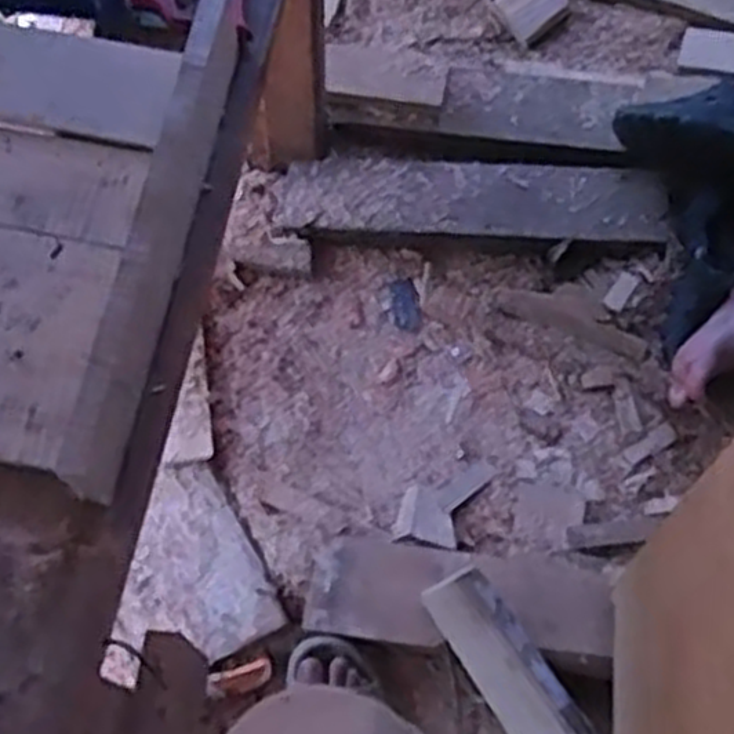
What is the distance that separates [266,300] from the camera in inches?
60.80

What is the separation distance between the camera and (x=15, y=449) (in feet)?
2.594

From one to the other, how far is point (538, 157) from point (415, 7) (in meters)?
0.371

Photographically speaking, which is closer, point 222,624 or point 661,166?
point 222,624

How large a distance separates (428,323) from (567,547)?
1.244ft

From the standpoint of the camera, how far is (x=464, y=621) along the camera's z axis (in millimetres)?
1309

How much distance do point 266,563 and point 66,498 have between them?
0.605 meters

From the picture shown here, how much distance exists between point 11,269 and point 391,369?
2.533 ft

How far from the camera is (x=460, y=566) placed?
134.3 cm

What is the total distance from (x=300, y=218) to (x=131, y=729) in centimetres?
85.2

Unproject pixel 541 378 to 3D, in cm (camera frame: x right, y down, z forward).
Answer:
(25.1, 1.7, 152.0)

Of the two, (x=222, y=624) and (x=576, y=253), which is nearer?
(x=222, y=624)

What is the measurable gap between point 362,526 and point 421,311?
33.3 cm

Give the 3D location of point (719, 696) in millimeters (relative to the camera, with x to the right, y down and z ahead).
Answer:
(244, 227, 742)

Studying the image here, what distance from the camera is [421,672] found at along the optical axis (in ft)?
4.439

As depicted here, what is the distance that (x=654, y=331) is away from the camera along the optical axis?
1499mm

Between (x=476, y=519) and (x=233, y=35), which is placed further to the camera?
(x=476, y=519)

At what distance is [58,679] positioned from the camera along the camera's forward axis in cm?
72.8

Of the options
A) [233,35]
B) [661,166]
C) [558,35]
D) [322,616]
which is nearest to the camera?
[233,35]

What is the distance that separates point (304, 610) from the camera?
133.4cm

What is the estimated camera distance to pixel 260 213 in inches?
62.47

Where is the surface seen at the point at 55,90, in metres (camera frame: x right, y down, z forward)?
(-0.261, -0.233, 0.897)

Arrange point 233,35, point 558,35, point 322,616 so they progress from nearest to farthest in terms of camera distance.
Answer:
point 233,35 → point 322,616 → point 558,35
